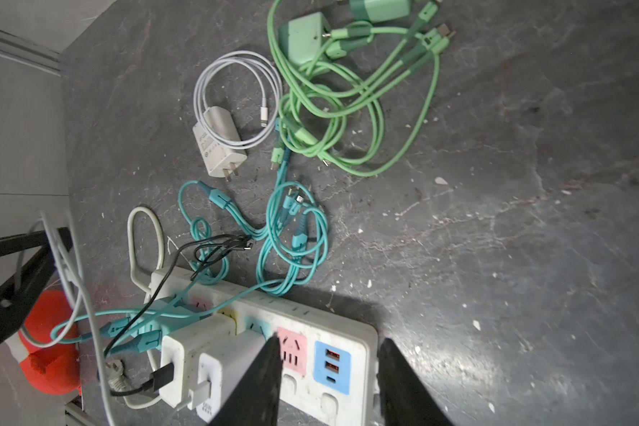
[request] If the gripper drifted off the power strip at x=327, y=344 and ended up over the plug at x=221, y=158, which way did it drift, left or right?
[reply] left
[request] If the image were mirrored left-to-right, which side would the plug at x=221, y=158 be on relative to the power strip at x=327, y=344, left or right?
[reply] right
